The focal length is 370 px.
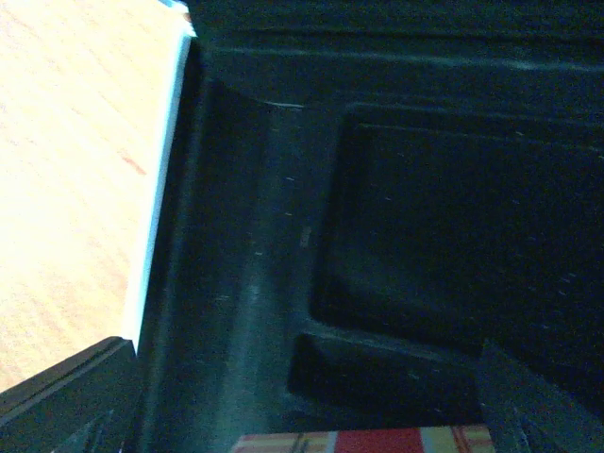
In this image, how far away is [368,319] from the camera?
12.1 cm

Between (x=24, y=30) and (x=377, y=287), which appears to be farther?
(x=24, y=30)

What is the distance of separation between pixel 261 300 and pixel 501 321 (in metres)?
0.078

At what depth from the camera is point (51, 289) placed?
170 millimetres

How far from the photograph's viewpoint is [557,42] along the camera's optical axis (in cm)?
8.2

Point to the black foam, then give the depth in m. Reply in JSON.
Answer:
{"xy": [275, 246], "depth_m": 0.132}

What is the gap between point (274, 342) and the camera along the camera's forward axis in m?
0.128

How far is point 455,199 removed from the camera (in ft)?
0.383

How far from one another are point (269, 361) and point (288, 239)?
0.043 metres

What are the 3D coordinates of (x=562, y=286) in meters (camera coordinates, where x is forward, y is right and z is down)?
(0.108, 0.077, 0.018)

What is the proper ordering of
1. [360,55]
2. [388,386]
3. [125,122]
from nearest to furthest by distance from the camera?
[360,55] → [388,386] → [125,122]

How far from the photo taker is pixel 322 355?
0.401 ft

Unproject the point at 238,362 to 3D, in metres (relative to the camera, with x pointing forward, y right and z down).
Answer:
(0.135, -0.024, 0.050)

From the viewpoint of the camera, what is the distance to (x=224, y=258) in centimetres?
13.2

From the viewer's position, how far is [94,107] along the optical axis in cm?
16.7

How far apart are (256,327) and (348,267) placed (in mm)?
41

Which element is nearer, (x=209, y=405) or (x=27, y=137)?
(x=209, y=405)

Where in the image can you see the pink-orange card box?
(377, 442)

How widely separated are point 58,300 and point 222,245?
0.316ft
